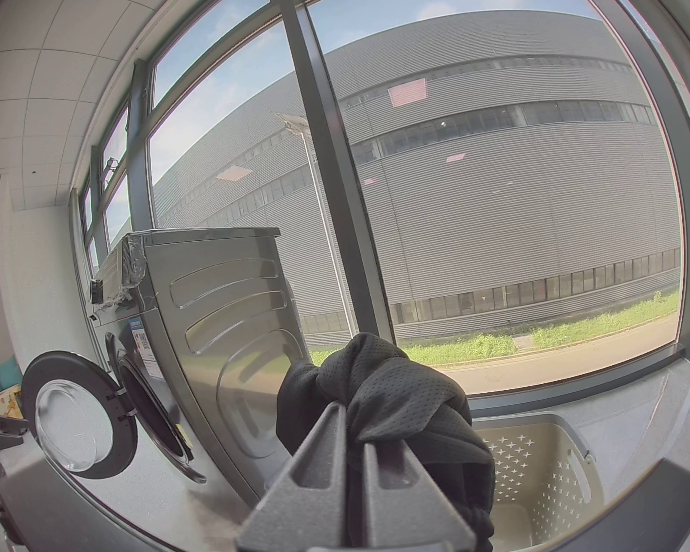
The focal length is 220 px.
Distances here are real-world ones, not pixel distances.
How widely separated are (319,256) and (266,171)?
440 millimetres

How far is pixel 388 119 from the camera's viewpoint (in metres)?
0.657

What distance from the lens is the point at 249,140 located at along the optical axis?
34.72 inches

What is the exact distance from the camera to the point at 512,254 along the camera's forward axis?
0.630 m

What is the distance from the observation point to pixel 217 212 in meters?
1.035

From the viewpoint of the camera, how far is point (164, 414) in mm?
339

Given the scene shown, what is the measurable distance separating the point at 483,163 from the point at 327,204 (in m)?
0.559

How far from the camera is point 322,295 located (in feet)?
2.934

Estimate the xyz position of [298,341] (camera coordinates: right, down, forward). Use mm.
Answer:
(-133, 185, 606)

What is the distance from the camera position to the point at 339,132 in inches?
27.08

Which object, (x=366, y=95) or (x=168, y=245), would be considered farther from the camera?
(x=366, y=95)

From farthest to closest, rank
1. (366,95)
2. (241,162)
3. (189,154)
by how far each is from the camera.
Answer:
(189,154) → (241,162) → (366,95)

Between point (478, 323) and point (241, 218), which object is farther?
point (241, 218)

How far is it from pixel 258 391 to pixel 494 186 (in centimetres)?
88.0

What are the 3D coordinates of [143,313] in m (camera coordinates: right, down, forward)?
(-0.306, 0.053, 0.265)

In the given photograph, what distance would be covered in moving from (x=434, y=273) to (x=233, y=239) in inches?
24.66

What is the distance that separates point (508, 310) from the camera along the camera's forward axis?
66.5cm

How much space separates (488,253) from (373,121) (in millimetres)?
590

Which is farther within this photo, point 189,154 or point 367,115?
point 189,154

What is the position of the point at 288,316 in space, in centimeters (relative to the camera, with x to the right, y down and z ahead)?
(-15.4, 10.9, 59.3)

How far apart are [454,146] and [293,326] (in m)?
0.748

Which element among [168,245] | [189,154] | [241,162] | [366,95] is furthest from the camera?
[189,154]

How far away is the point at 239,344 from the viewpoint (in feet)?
1.390
